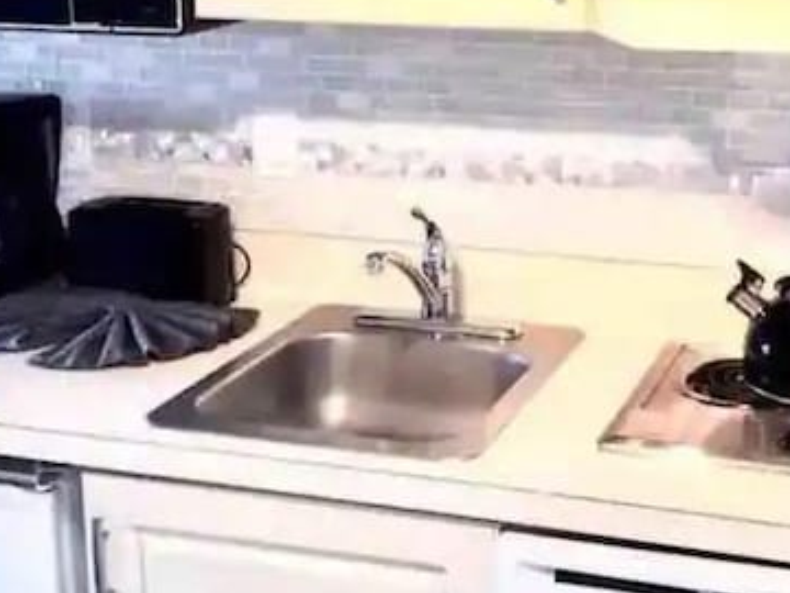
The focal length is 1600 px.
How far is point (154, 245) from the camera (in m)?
2.330
